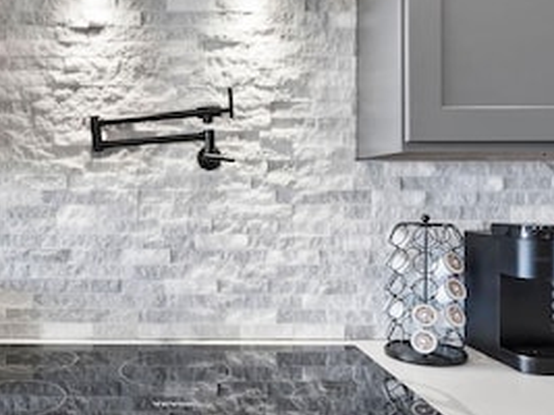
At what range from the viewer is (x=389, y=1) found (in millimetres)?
1481

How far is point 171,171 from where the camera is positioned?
1685 millimetres

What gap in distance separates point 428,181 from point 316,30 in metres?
0.50

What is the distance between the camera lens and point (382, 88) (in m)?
1.53

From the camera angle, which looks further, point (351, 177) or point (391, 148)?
point (351, 177)

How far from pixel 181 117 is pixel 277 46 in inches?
12.9

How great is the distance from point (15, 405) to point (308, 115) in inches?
40.9

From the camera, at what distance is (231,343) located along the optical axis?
1.70 metres

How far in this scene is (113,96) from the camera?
1.64 metres

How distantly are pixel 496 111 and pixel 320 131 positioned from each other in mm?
470

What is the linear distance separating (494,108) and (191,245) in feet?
2.59

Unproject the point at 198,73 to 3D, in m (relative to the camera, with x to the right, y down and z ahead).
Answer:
(-0.22, -0.36, 1.68)

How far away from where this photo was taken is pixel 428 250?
1748mm

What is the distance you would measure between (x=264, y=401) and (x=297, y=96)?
33.0 inches

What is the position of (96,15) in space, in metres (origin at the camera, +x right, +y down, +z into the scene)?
(-0.48, -0.51, 1.63)

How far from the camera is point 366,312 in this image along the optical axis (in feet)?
5.83

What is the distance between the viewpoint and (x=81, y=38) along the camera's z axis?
1.62 meters

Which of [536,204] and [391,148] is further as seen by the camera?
[536,204]

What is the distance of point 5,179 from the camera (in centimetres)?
160

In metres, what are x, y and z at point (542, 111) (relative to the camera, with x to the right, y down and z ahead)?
(0.53, -0.20, 1.44)
